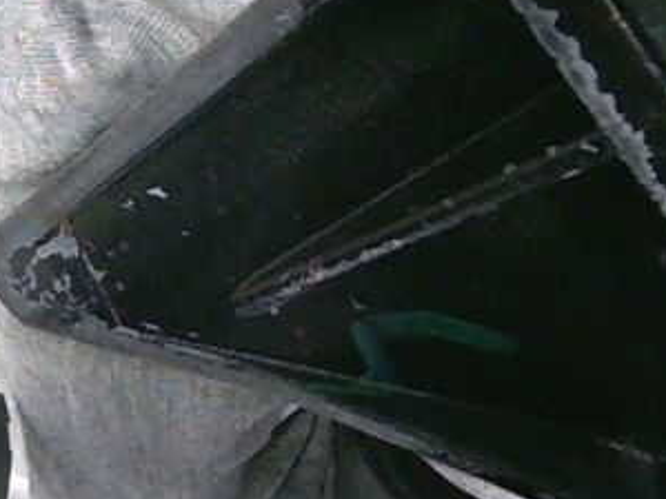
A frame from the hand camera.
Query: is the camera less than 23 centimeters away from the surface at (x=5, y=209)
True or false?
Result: True.
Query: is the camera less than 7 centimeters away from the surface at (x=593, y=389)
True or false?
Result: False.
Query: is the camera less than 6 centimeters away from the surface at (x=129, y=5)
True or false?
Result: False.
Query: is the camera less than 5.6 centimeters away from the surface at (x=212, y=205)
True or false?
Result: False.
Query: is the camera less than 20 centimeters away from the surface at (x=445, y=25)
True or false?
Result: True.
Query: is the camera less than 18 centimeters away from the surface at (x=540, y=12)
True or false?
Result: True.
